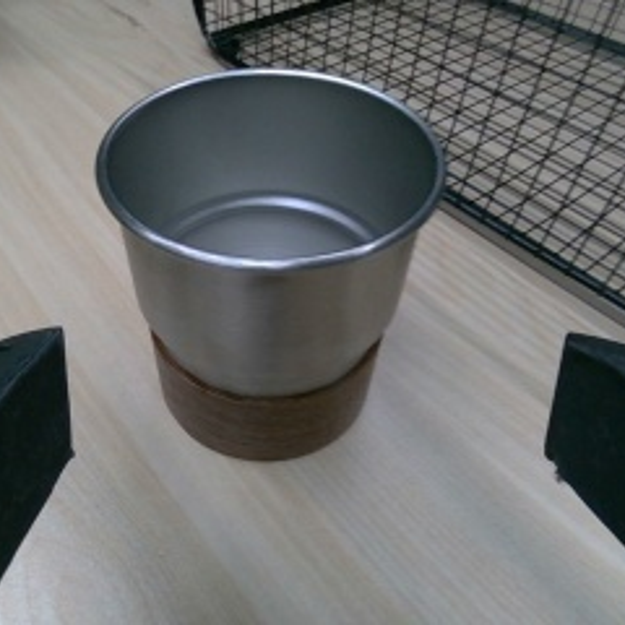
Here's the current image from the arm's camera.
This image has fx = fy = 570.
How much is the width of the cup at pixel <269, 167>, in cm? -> about 6.9 cm
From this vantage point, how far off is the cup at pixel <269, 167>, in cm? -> about 17.6 cm
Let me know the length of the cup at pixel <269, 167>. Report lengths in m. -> about 0.105 m
